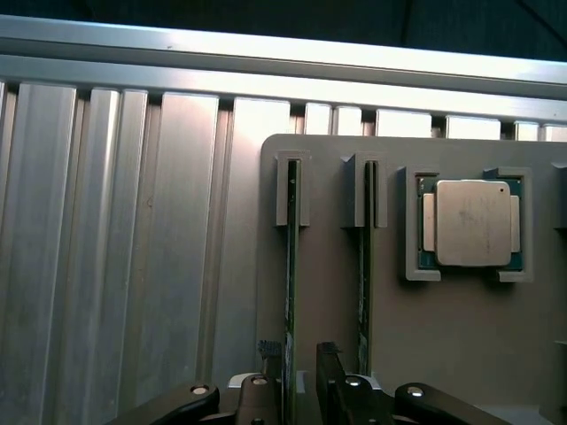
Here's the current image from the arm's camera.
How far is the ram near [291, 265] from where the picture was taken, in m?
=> 0.164 m
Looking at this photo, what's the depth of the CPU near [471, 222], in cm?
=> 17.1 cm
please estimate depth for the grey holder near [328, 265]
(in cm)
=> 18.3 cm
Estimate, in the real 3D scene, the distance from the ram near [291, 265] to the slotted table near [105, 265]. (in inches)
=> 4.1 in
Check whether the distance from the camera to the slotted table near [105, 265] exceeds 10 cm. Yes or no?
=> Yes
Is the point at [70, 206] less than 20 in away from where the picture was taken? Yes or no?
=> Yes
